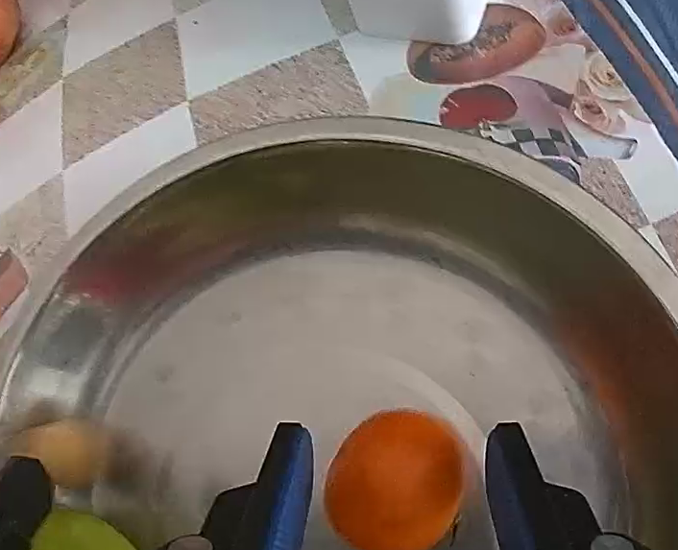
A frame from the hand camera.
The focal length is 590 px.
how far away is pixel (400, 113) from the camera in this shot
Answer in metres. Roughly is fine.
Pixel (400, 113) sits about 0.20 metres away.
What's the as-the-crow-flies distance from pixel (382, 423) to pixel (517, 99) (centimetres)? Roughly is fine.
Approximately 12 centimetres.
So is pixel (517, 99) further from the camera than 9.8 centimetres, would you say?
yes
